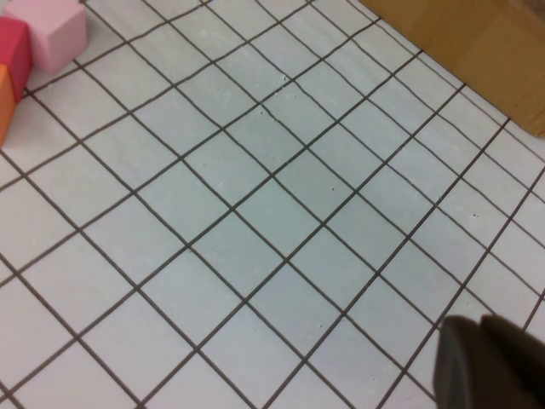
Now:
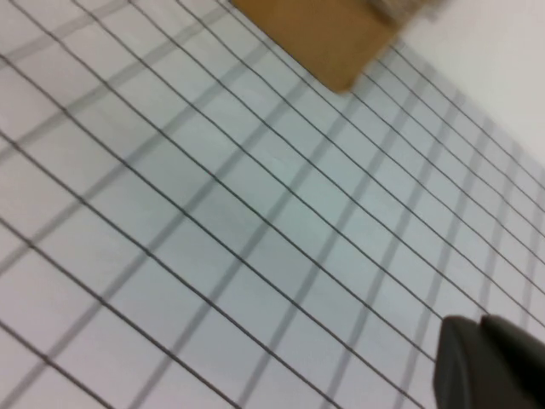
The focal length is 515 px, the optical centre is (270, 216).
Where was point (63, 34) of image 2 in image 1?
[272, 102]
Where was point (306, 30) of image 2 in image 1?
[508, 76]
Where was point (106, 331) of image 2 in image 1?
[306, 388]
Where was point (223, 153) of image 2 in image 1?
[416, 210]
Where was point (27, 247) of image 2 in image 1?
[242, 303]
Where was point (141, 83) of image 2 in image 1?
[338, 143]
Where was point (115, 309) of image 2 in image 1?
[314, 367]
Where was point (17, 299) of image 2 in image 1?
[234, 351]
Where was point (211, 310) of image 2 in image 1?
[404, 375]
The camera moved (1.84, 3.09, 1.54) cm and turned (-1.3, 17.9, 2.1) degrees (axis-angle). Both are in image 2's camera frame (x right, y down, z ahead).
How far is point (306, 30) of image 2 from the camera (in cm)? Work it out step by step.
In image 1: (508, 76)
Lens distortion: small
Corrected for the turn = (508, 76) rotated by (1.3, -17.9, -2.1) degrees = (328, 71)
Parallax in y = 71 - 30 = 41 px
Pixels from centre = 71 - 216 = -145 px
Depth = (focal length * move down - pixels from centre * move ahead) / parallax = (515 * 3.09 - (-145) * 1.54) / 41 = (1591.35 - (-223.3)) / 41 = 1814.65 / 41 = 44.3 cm
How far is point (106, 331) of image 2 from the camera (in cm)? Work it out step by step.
In image 1: (306, 388)
Lens distortion: small
Corrected for the turn = (306, 388) rotated by (1.3, -17.9, -2.1) degrees = (149, 381)
Parallax in y = 381 - 331 = 50 px
Pixels from centre = 381 - 216 = 165 px
Depth = (focal length * move down - pixels from centre * move ahead) / parallax = (515 * 3.09 - 165 * 1.54) / 50 = (1591.35 - 254.1) / 50 = 1337.25 / 50 = 26.7 cm
